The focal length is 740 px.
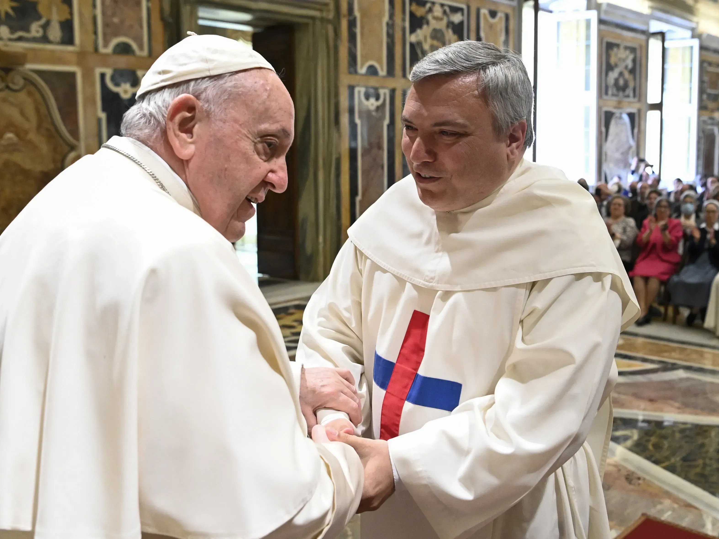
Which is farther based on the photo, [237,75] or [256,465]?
[237,75]

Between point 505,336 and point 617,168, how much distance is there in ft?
47.0

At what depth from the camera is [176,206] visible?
4.03 feet

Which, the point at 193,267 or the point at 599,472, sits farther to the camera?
the point at 599,472

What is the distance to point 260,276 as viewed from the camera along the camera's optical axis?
978cm

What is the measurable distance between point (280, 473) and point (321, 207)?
318 inches

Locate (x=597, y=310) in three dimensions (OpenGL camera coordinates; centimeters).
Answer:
(54, -9, -169)

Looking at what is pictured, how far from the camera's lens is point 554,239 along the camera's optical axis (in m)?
1.78

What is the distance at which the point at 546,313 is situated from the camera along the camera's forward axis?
1720mm

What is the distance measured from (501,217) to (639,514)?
226cm

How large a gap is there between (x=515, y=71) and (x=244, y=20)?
7482 mm

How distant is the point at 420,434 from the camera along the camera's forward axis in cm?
168

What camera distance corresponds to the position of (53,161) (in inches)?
272

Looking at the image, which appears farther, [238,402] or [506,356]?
[506,356]

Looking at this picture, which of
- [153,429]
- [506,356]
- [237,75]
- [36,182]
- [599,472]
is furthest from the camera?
[36,182]

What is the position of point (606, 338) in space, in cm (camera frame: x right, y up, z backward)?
(56, -16, -169)

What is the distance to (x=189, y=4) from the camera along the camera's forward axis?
24.7 ft

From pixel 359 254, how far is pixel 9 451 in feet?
4.01

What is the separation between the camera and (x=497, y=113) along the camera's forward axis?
5.78 ft

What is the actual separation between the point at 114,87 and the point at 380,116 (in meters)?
3.67

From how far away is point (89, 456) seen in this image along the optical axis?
110 cm

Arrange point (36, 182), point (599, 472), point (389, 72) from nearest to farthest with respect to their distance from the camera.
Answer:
point (599, 472) → point (36, 182) → point (389, 72)

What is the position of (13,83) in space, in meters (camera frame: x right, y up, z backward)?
(-3.10, 1.66, -6.57)
